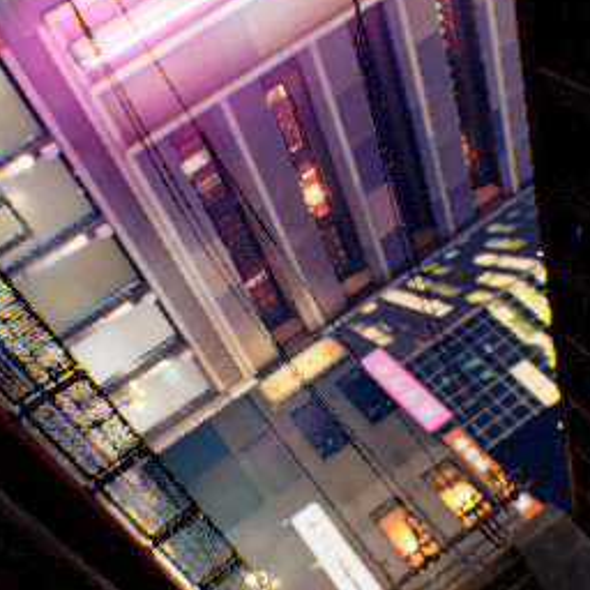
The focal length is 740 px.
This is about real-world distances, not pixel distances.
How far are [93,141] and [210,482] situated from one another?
2720 cm

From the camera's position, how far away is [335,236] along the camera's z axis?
28.3 m

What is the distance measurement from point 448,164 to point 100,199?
12753 millimetres

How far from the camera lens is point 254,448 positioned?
3819cm

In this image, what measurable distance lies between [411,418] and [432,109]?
16338 mm

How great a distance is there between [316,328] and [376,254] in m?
3.54

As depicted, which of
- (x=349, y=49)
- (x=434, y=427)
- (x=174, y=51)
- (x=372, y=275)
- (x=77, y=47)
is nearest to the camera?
(x=77, y=47)

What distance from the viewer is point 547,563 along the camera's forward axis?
17445 mm

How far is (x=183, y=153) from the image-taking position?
76.8 feet

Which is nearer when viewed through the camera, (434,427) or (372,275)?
(372,275)

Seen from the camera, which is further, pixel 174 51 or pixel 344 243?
pixel 344 243

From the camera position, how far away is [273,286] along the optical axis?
91.7ft

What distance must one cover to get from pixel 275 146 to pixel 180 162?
307 centimetres

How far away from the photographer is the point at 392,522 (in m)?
33.2

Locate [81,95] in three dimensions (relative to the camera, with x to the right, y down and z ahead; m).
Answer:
(-5.57, -5.13, 19.31)

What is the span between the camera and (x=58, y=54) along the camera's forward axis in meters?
18.5

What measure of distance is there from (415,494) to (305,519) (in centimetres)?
523

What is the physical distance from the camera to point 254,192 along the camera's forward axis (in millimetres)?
23419

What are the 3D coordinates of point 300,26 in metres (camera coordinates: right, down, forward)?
(0.13, -7.65, 21.64)

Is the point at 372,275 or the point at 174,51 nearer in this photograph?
the point at 174,51

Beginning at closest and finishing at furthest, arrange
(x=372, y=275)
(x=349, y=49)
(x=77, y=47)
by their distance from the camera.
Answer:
(x=77, y=47) → (x=349, y=49) → (x=372, y=275)

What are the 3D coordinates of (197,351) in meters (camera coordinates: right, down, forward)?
(-3.47, 2.03, 25.69)

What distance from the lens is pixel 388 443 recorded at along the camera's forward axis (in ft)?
116
